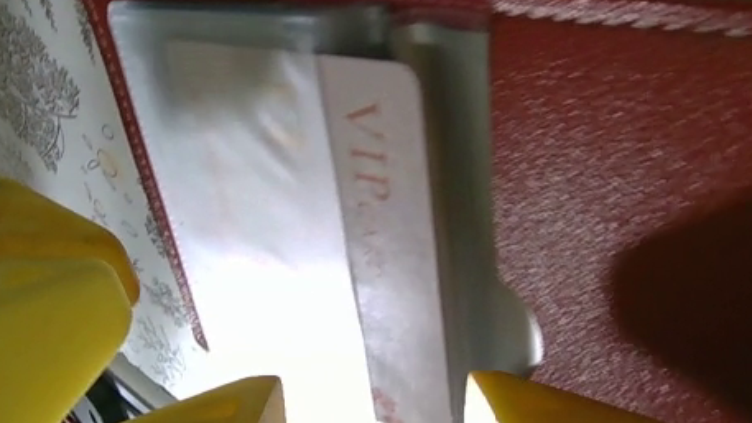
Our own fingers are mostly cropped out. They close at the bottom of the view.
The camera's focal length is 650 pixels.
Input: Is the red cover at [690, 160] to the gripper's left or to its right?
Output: The red cover at [690, 160]? right.
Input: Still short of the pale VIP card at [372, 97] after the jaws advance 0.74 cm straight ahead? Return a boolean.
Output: true
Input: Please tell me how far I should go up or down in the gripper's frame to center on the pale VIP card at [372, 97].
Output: Shift 4.1 cm up.
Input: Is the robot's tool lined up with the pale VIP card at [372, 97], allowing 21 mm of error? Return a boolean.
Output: false
